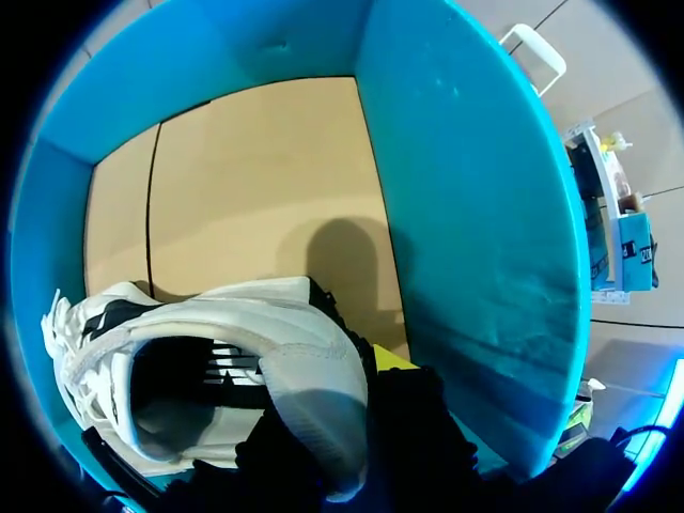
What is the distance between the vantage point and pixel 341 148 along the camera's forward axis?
165mm

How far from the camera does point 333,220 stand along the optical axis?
163 millimetres

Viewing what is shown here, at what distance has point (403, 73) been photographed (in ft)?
0.30

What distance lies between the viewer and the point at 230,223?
14.9 cm

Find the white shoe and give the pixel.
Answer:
(215,326)

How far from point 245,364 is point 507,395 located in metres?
0.13

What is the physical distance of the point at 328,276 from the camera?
0.16m

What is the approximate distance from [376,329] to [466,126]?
144 millimetres

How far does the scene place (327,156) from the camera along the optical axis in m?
0.16

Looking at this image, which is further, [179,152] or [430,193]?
[179,152]

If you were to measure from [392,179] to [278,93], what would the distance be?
140 mm

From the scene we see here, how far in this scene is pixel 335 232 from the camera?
16.3cm

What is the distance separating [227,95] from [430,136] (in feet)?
0.66

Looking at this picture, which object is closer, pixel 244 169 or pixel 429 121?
pixel 429 121

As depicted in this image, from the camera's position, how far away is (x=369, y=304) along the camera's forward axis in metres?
0.17

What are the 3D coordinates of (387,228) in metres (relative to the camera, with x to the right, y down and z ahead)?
(0.023, -0.026, 0.169)

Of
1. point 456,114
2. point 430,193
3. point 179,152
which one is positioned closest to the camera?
point 456,114

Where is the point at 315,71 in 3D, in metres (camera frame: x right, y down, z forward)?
(-0.039, -0.181, 0.152)
